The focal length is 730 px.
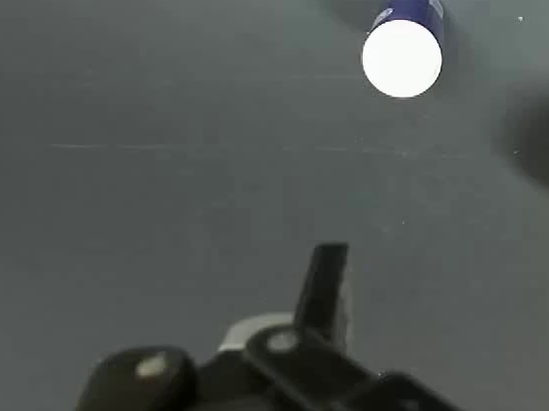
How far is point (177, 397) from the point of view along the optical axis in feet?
0.352

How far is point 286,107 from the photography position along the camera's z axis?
628mm

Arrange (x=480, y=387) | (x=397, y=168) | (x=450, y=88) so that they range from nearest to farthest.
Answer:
(x=450, y=88)
(x=397, y=168)
(x=480, y=387)

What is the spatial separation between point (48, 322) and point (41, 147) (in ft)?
0.662

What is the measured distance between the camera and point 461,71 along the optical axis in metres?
0.576

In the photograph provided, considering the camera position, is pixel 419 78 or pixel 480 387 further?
pixel 480 387

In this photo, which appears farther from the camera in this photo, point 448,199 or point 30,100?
point 30,100

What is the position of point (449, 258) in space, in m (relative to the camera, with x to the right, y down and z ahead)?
(0.162, 0.049, 0.662)

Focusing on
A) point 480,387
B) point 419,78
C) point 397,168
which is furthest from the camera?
point 480,387

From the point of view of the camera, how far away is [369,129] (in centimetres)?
62.0

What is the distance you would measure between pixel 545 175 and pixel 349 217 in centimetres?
18.0

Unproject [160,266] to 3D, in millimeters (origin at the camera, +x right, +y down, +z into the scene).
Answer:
(-106, 58, 739)

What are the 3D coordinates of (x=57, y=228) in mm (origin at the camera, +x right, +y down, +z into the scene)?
(-199, 21, 741)

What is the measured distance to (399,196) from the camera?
64.4 cm

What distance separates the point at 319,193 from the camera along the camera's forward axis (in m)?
0.661

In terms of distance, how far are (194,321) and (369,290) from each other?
0.183 metres

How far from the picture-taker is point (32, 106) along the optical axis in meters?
0.681

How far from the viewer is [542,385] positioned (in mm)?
708

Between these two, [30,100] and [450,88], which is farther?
[30,100]

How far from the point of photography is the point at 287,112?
24.80 inches

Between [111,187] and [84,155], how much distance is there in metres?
0.037

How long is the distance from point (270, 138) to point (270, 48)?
0.267 feet

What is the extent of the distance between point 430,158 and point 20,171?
373 millimetres
